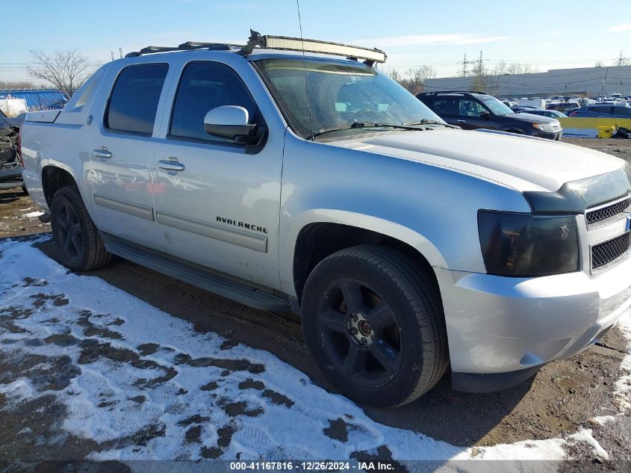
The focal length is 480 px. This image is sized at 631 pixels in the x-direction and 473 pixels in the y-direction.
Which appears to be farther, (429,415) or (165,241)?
(165,241)

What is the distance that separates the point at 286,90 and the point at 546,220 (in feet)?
5.76

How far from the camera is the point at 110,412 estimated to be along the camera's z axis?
263 centimetres

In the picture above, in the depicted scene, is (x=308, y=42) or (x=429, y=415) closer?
(x=429, y=415)

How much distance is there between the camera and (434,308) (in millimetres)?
2295

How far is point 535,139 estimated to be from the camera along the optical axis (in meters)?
3.25

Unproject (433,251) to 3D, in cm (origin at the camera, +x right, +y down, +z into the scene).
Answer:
(54, 7, 220)

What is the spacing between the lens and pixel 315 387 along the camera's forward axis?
2842mm

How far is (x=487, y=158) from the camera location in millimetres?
2479

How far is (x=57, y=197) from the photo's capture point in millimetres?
4828

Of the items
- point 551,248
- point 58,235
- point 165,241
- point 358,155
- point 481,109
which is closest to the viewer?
point 551,248

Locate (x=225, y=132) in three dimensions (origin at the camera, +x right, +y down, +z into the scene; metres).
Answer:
(-0.53, -0.61, 2.84)

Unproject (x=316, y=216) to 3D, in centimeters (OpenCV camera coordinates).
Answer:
(0, -11, 262)

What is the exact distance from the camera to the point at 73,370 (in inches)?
120

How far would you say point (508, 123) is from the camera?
41.6ft

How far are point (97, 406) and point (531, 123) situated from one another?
508 inches

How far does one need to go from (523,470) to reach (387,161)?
1584 millimetres

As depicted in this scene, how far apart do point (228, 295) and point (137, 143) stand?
143cm

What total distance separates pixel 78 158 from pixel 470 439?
3.90 m

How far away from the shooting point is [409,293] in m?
2.29

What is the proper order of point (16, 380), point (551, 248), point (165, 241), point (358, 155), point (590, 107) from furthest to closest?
point (590, 107) → point (165, 241) → point (16, 380) → point (358, 155) → point (551, 248)

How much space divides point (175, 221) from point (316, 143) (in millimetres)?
1365

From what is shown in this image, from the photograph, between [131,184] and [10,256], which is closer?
[131,184]
